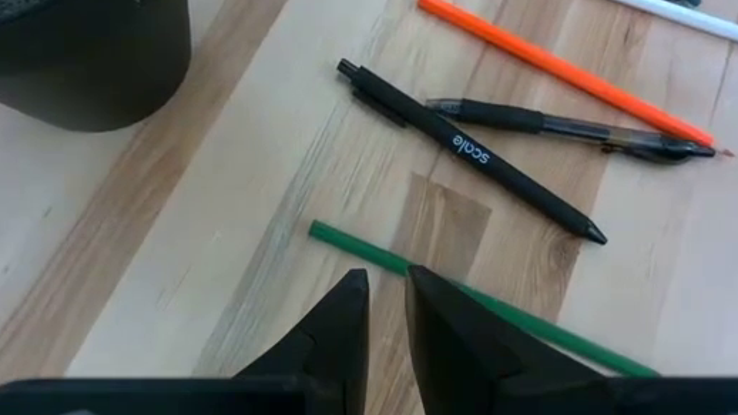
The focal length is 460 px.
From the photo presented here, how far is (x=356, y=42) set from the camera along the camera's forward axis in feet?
0.748

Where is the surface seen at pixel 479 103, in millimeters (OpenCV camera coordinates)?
(51, -49, 220)

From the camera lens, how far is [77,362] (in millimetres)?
175

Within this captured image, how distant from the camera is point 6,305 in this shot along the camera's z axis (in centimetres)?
17.6

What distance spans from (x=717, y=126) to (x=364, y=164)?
0.607 feet

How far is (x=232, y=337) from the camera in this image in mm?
186

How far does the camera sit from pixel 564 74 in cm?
23.6

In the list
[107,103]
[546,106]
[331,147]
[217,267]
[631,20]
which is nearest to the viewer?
[107,103]

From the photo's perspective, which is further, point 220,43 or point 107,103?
point 220,43

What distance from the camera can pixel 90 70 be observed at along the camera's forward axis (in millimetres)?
139

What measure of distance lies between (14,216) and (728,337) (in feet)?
1.044

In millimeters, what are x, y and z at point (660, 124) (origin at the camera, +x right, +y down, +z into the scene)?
(144, -41, 236)

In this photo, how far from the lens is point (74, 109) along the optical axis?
6.52 inches

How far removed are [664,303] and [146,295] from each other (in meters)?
0.229

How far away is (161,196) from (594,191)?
200 mm

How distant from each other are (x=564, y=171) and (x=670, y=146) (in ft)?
0.173

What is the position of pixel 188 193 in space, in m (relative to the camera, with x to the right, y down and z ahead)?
(-0.079, -0.006, 0.198)

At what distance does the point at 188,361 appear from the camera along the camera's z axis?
181mm

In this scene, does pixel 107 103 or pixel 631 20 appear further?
pixel 631 20

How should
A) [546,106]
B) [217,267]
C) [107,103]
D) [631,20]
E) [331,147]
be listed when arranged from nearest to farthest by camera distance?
[107,103] → [217,267] → [331,147] → [546,106] → [631,20]

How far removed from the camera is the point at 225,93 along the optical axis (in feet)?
0.694

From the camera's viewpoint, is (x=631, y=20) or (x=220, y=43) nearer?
(x=220, y=43)

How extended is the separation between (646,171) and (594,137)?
32 millimetres
